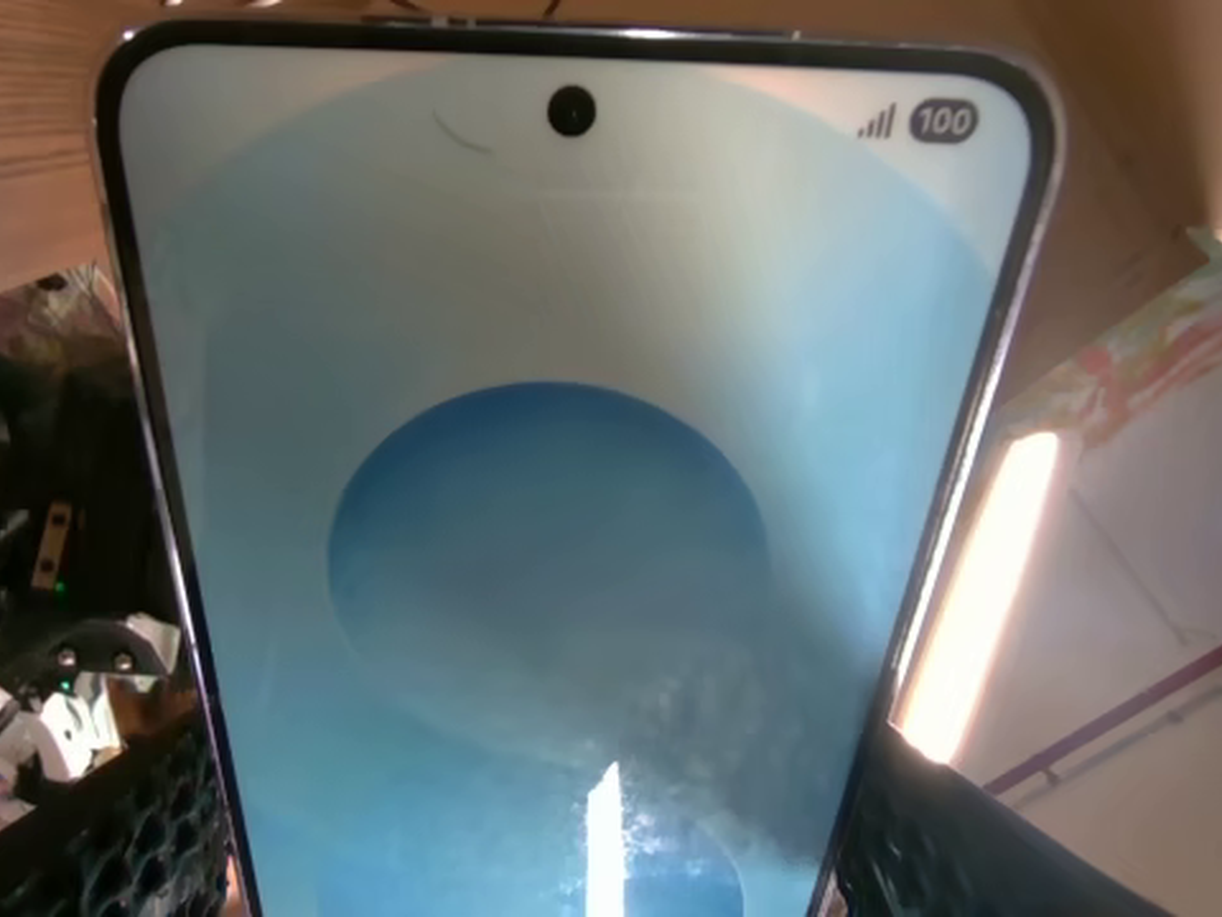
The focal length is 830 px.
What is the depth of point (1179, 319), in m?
2.516
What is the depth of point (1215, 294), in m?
2.486
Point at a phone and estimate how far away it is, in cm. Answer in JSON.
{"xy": [574, 281], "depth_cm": 6.6}
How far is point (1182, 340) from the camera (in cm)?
252.1
